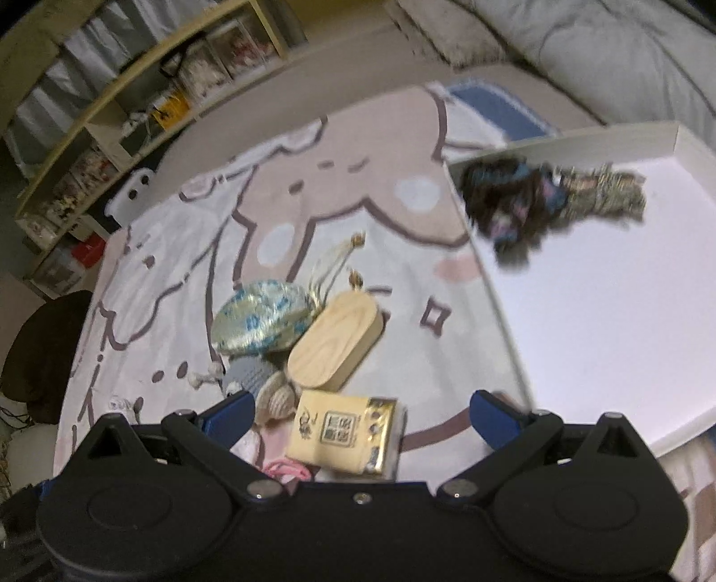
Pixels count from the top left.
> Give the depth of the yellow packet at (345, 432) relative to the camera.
21.1 centimeters
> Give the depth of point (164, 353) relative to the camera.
34.0 centimeters
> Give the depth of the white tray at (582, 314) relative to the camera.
21.1 centimeters
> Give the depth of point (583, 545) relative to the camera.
3.4 centimeters
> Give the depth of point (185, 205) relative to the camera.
50.2 centimeters
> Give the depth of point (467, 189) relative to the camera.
25.1 centimeters
